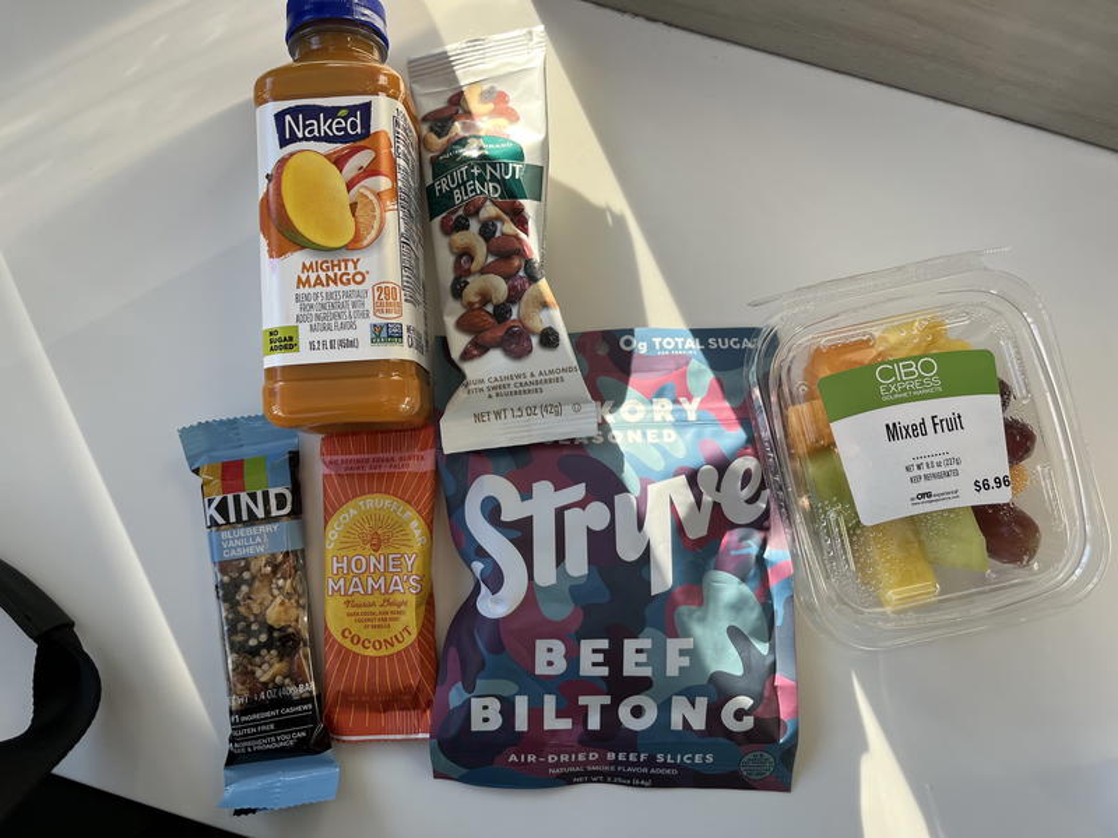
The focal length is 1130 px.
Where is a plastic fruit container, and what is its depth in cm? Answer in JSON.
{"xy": [924, 453], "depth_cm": 40.9}
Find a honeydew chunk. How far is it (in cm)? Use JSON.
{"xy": [830, 486], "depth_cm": 42.7}
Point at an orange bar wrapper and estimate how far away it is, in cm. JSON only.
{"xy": [380, 583], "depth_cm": 43.8}
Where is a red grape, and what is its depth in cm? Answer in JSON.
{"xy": [1008, 532], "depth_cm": 41.9}
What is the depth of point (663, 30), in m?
0.472
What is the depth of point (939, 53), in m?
0.440
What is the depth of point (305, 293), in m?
0.406
